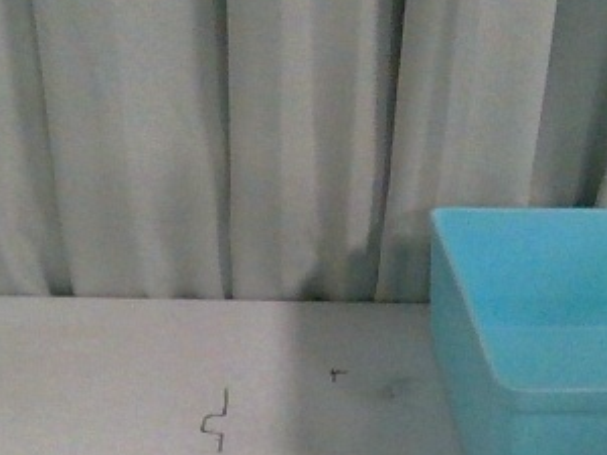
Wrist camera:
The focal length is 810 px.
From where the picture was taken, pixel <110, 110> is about 59.2 centimetres away.
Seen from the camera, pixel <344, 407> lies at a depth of 54.4 centimetres.
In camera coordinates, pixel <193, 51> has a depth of 58.2 centimetres.
